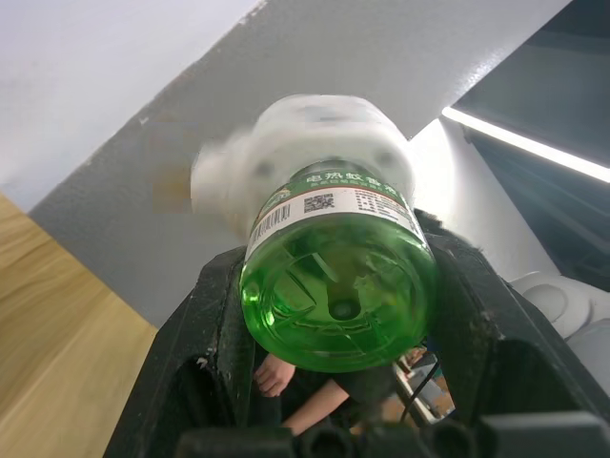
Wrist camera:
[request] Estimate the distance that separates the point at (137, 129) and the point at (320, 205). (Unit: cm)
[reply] 61.1 cm
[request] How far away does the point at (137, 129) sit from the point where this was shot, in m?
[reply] 0.598 m
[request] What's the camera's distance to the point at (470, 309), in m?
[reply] 0.067 m
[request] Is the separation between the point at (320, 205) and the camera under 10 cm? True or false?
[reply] true
